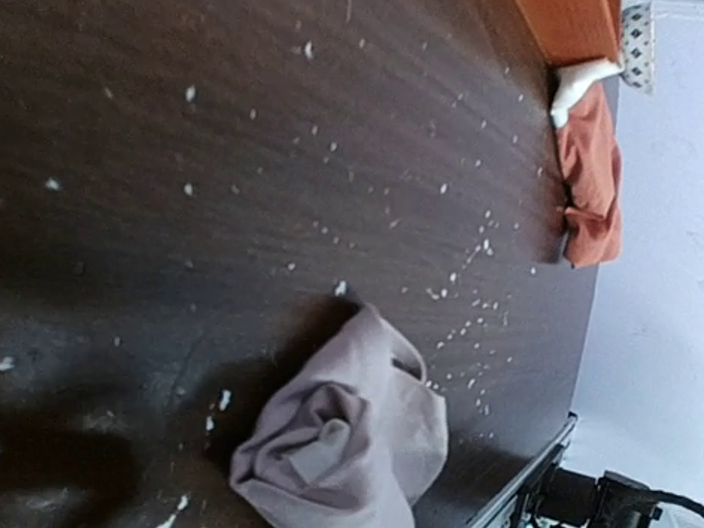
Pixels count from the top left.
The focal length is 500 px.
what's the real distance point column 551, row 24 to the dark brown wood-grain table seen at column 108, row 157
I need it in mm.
260

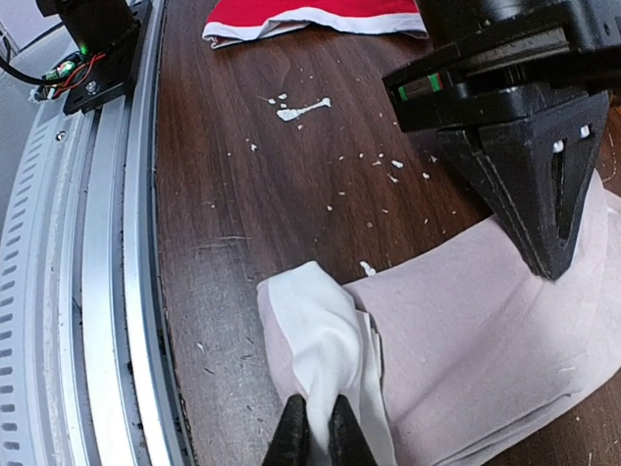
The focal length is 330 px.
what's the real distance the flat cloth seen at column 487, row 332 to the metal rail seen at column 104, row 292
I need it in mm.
177

